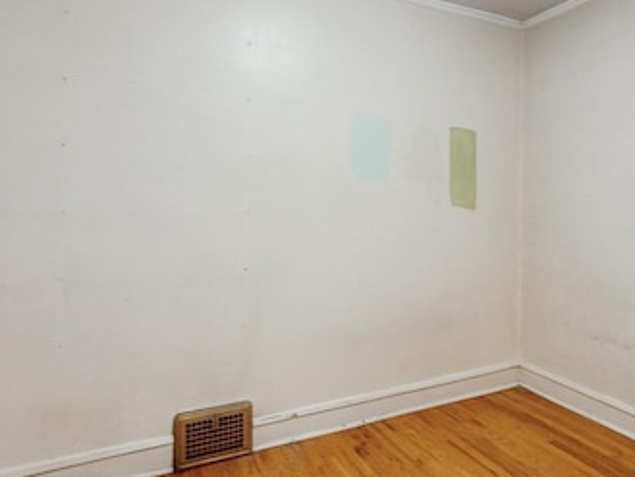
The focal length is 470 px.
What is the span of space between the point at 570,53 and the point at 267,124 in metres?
1.93

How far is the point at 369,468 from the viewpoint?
7.66 feet

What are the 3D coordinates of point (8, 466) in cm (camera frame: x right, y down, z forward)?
(-122, 91, 222)

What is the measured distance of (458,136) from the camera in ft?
9.57

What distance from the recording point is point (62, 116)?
2.18m

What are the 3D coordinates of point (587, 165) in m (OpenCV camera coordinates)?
(1.63, -0.44, 2.62)

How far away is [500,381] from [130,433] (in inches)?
87.6

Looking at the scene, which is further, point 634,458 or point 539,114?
point 539,114

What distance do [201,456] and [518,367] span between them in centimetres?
208

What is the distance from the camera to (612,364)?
2530mm

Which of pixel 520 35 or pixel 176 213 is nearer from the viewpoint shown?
pixel 176 213

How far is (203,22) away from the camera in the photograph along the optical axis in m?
2.33

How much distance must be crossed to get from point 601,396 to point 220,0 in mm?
2979

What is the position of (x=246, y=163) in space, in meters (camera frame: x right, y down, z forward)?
(-0.34, -0.39, 2.46)

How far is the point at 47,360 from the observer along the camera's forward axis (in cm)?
224

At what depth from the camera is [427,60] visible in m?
2.81

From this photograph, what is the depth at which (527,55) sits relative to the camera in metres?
3.03

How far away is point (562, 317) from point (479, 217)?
821 millimetres

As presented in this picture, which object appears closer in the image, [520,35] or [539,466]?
[539,466]

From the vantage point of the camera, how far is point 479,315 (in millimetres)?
3087

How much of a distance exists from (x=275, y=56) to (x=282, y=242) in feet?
3.18
